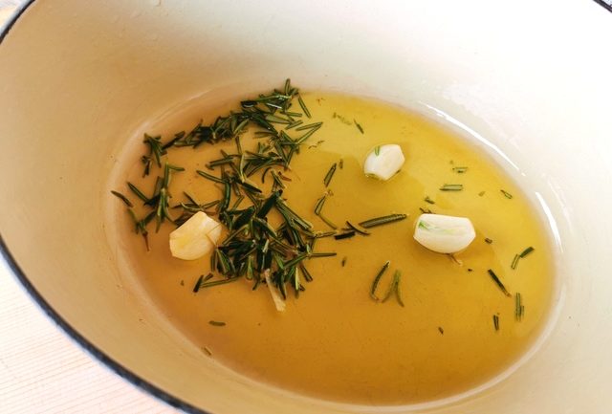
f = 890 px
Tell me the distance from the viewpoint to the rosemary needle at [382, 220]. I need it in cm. ~36.2 cm
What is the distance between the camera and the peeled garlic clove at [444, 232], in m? ~0.352 m
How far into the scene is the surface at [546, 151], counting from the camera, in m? ~0.391 m
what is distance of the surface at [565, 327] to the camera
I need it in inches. ~13.6 in
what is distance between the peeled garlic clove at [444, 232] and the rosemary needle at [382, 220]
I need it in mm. ~26 mm
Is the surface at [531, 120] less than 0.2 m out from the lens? No
